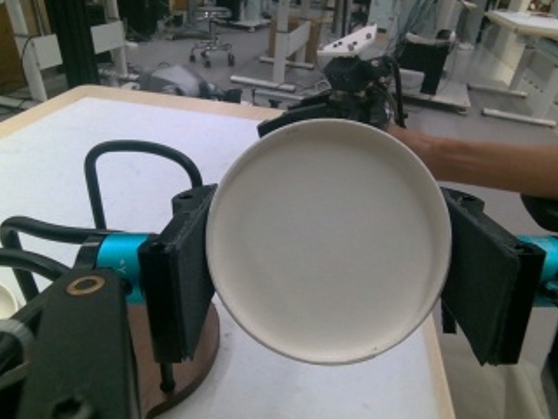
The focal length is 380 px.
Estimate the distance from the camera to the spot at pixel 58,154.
46.5 centimetres.
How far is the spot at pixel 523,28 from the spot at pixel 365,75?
292.2 centimetres.
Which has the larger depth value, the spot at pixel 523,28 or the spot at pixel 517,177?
The spot at pixel 523,28.
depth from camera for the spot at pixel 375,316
8.0 centimetres.
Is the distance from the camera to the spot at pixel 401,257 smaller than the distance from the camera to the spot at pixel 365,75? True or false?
True.
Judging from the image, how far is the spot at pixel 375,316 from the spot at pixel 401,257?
1.4 centimetres.
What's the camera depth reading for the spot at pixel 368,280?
8.0 centimetres.
